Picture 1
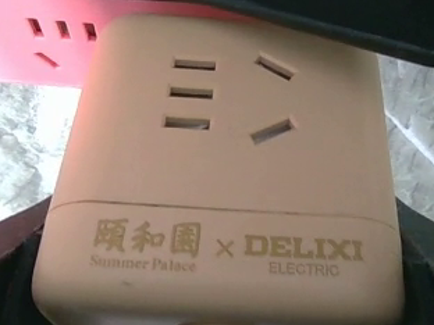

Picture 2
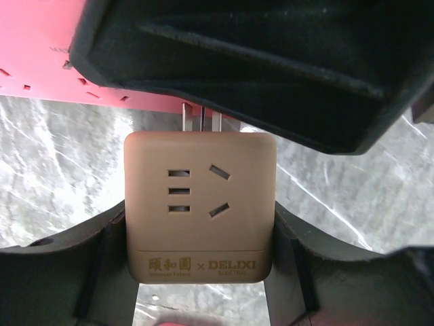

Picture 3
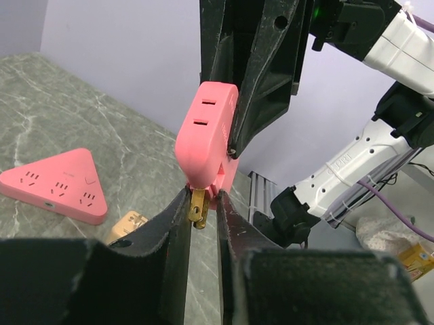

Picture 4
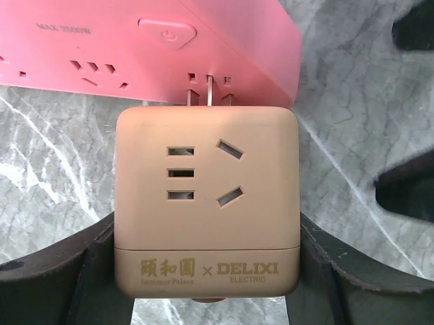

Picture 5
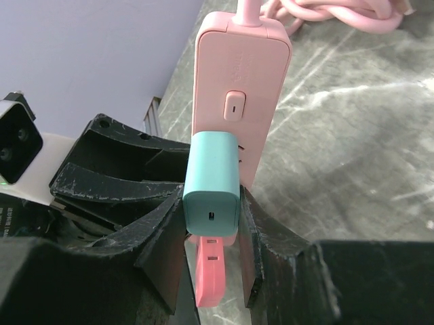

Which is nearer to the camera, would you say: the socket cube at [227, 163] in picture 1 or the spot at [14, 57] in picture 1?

the socket cube at [227, 163] in picture 1

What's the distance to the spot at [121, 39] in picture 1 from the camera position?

about 0.103 m

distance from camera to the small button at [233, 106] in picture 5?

about 0.138 m

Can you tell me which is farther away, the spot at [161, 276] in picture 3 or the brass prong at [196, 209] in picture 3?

the brass prong at [196, 209] in picture 3

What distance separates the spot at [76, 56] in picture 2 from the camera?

about 0.067 m

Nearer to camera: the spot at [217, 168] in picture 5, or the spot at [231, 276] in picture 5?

the spot at [217, 168] in picture 5

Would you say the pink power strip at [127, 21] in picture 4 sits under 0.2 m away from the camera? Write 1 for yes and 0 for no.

1

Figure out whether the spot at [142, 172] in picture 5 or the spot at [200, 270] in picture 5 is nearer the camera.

the spot at [200, 270] in picture 5

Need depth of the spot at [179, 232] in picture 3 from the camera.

about 0.090 m

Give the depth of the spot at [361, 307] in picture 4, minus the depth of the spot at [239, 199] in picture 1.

-0.029 m

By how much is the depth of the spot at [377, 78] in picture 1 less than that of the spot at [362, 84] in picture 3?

0.566 m

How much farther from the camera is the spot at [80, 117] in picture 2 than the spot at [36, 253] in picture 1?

0.058 m

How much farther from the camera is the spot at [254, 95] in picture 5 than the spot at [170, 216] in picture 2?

0.039 m

